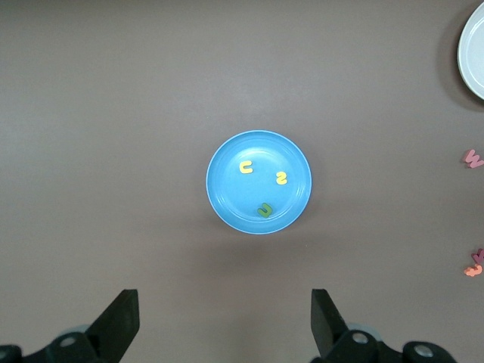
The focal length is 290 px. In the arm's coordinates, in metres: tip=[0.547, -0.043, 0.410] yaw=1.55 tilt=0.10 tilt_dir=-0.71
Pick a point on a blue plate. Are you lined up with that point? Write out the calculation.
Blue plate: at (259, 172)
Where the gripper would land: (252, 182)
Offset right in the picture: about 0.015 m
Offset up in the picture: about 0.020 m
Picture right, in the arm's axes = (cos(yaw), sin(yaw)) = (cos(1.55), sin(1.55)) = (0.021, 1.000)
Picture up, in the arm's axes = (-sin(yaw), cos(yaw)) = (-1.000, 0.021)
Move = offset right * picture right + offset up * picture up = 0.015 * (0.021, 1.000) + 0.020 * (-1.000, 0.021) = (-0.020, 0.015) m
Target = tip + move = (0.547, -0.043) + (-0.020, 0.015) = (0.527, -0.028) m
Distance to move = sqrt((-0.020)^2 + 0.015^2) = 0.025 m
Lined up (within 0.02 m)? 0.025 >= 0.02, so no
